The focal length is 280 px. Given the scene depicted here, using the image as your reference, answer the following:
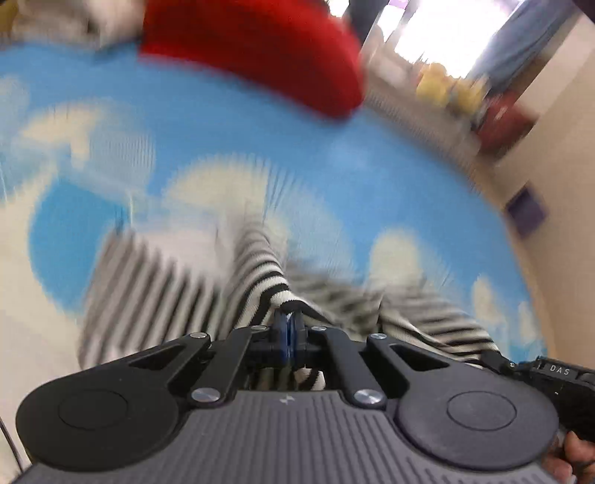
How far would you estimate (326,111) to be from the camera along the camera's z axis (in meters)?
0.596

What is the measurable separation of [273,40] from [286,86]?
120 millimetres

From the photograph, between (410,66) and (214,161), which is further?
(410,66)

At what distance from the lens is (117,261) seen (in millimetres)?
232

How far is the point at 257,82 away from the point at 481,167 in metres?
1.218

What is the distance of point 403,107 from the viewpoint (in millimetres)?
989

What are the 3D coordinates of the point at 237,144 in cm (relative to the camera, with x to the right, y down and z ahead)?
(-8.9, -16.5, 41.2)

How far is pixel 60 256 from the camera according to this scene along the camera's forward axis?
20.0cm

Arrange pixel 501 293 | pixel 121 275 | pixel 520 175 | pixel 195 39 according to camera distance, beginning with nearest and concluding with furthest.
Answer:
pixel 121 275 < pixel 195 39 < pixel 501 293 < pixel 520 175

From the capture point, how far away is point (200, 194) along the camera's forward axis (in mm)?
327

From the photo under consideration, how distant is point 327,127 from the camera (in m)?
0.585

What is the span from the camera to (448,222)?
2.034 feet

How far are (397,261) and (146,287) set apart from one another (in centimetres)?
37.2

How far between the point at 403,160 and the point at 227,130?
1.632 ft

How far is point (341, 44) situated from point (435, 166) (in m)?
0.539

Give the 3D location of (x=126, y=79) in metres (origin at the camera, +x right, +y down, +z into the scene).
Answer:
(-0.320, -0.324, 0.380)

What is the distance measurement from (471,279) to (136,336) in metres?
0.637

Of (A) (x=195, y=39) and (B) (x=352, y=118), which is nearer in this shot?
(A) (x=195, y=39)

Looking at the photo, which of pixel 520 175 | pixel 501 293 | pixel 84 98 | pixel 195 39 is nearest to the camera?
pixel 84 98

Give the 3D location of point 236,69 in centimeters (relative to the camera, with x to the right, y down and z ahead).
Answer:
(-12.7, -40.0, 51.5)

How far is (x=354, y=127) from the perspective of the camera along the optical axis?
2.156 ft

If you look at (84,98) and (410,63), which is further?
(410,63)

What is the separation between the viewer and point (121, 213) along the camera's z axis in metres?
0.260
